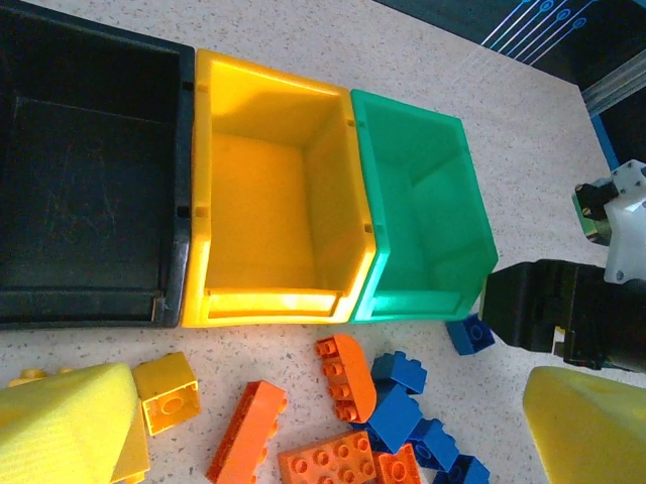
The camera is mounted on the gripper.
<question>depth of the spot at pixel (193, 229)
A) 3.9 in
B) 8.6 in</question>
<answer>B)</answer>
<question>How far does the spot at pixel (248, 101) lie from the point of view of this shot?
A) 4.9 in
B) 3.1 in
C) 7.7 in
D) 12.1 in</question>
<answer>D)</answer>
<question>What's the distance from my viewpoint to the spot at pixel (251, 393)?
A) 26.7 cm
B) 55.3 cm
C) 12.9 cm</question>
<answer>A)</answer>
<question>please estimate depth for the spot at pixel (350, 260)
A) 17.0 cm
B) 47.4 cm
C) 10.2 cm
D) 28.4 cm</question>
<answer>D)</answer>
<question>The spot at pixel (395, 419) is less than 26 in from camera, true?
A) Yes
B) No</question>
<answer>A)</answer>
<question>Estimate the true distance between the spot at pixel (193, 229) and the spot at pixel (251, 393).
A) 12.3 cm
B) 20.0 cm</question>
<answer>A)</answer>
